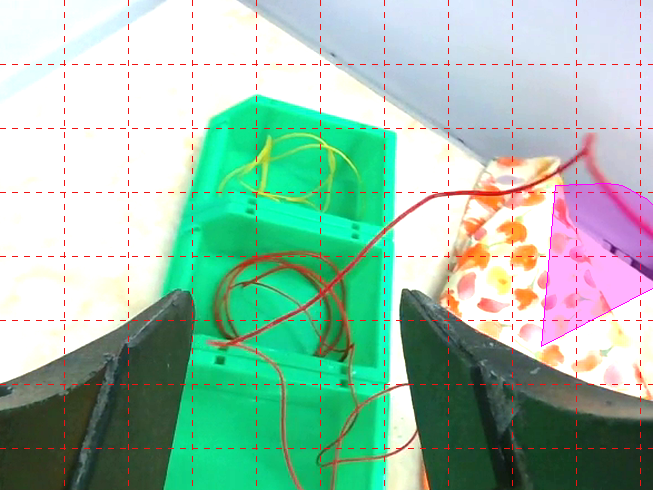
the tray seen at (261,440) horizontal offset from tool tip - Left 2.7 cm.
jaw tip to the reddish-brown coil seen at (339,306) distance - 28.0 cm.
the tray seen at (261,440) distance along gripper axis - 4.3 cm.
